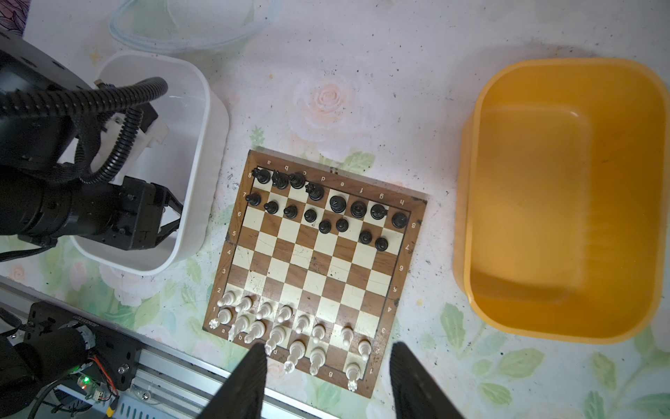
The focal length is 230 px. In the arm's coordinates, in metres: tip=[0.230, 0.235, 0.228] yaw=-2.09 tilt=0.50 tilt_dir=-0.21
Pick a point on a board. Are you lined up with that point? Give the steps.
Board: at (284, 264)
Where the gripper would land: (352, 265)
Gap right in the image ≈ -0.089 m
Gap up in the image ≈ 0.000 m
Image right, in the arm's axes = (cos(yaw), sin(yaw)) = (cos(-2.09), sin(-2.09)) = (-0.496, -0.868)
Image up, in the arm's axes = (-sin(yaw), cos(yaw)) = (0.868, -0.496)
Move = gap right * image right + gap up * image up = -0.089 * (-0.496, -0.868) + 0.000 * (0.868, -0.496) = (0.044, 0.077) m
Target = tip + move = (0.230, 0.235) + (0.044, 0.077) = (0.274, 0.312) m
Distance to move = sqrt(0.044^2 + 0.077^2) = 0.089 m
Lined up (within 0.02 m)? 0.089 >= 0.02, so no
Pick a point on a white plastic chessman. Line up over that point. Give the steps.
White plastic chessman: at (296, 350)
Where the gripper would land: (352, 265)
Gap right in the image ≈ -0.069 m
Gap up in the image ≈ -0.098 m
Image right, in the arm's axes = (cos(yaw), sin(yaw)) = (cos(-2.09), sin(-2.09)) = (-0.496, -0.868)
Image up, in the arm's axes = (-sin(yaw), cos(yaw)) = (0.868, -0.496)
Move = gap right * image right + gap up * image up = -0.069 * (-0.496, -0.868) + (-0.098) * (0.868, -0.496) = (-0.051, 0.109) m
Target = tip + move = (0.230, 0.235) + (-0.051, 0.109) = (0.179, 0.344) m
Distance to move = sqrt((-0.051)^2 + 0.109^2) = 0.120 m
Lined up to begin with (within 0.02 m)? 0.120 >= 0.02, so no
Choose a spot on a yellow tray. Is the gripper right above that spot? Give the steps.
Yellow tray: at (561, 207)
Where the gripper would land: (352, 265)
Gap right in the image ≈ 0.244 m
Gap up in the image ≈ 0.067 m
Image right, in the arm's axes = (cos(yaw), sin(yaw)) = (cos(-2.09), sin(-2.09)) = (-0.496, -0.868)
Image up, in the arm's axes = (-sin(yaw), cos(yaw)) = (0.868, -0.496)
Move = gap right * image right + gap up * image up = 0.244 * (-0.496, -0.868) + 0.067 * (0.868, -0.496) = (-0.063, -0.245) m
Target = tip + move = (0.230, 0.235) + (-0.063, -0.245) = (0.167, -0.010) m
Distance to move = sqrt((-0.063)^2 + (-0.245)^2) = 0.253 m
Lined up (within 0.02 m)? 0.253 >= 0.02, so no
